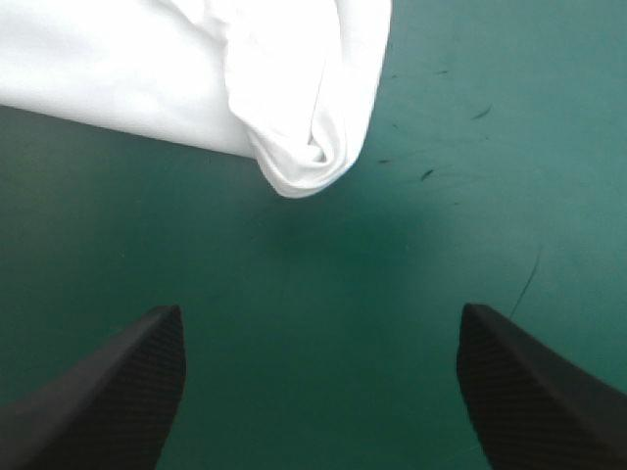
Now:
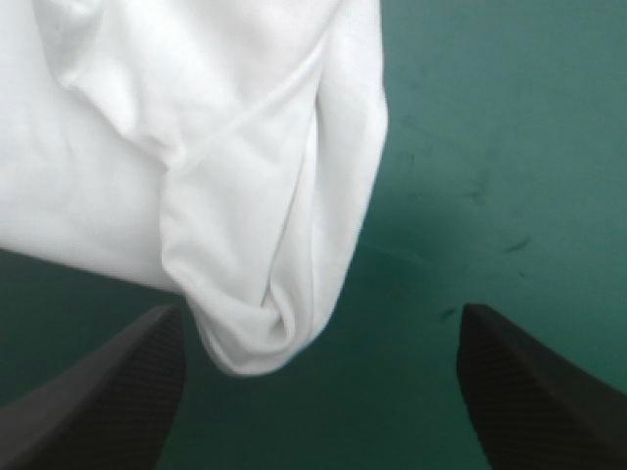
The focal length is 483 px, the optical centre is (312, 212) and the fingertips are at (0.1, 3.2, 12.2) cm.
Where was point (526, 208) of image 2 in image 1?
[485, 82]
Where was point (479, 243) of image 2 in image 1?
[450, 113]
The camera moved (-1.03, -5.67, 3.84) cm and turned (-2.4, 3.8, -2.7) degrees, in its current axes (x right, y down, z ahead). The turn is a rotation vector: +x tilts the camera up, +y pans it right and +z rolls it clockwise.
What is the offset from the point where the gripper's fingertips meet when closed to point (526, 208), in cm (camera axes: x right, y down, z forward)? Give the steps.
In image 1: (485, 82)
Lens distortion: small
With the camera's turn undone = (485, 82) rotated by (2.4, -3.8, 2.7) degrees = (458, 71)
Parallax in y = 71 − 208 = -137 px
Pixels from centre = 71 − 212 = -141 px
Depth = (focal length × move down − pixels from centre × move ahead) ÷ parallax = (483 × (-5.67) − (-141) × 3.84) ÷ (-137) = (-2738.61 − (-541.44)) ÷ (-137) = -2197.17 ÷ (-137) = 16.0 cm
Right of the camera = (x − centre x) × depth ÷ focal length = (526 − 312) × 16.0 ÷ 483 = 7.1 cm
Down from the camera = (y − centre y) × depth ÷ focal length = (208 − 212) × 16.0 ÷ 483 = -0.1 cm
Offset = (right, down, depth) − fingertips = (7.1, -0.1, 16.0) − (0.1, 3.2, 12.2) = (7.0, -3.3, 3.8) cm
Between the fingers? no
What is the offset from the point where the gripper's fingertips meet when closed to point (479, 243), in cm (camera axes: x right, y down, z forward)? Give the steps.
In image 1: (450, 113)
Lens distortion: small
With the camera's turn undone = (450, 113) rotated by (2.4, -3.8, 2.7) degrees = (422, 99)
Parallax in y = 99 − 243 = -144 px
Pixels from centre = 99 − 212 = -113 px
Depth = (focal length × move down − pixels from centre × move ahead) ÷ parallax = (483 × (-5.67) − (-113) × 3.84) ÷ (-144) = (-2738.61 − (-433.92)) ÷ (-144) = -2304.69 ÷ (-144) = 16.0 cm
Right of the camera = (x − centre x) × depth ÷ focal length = (479 − 312) × 16.0 ÷ 483 = 5.5 cm
Down from the camera = (y − centre y) × depth ÷ focal length = (243 − 212) × 16.0 ÷ 483 = 1.0 cm
Offset = (right, down, depth) − fingertips = (5.5, 1.0, 16.0) − (0.1, 3.2, 12.2) = (5.4, -2.2, 3.8) cm
Between the fingers? no
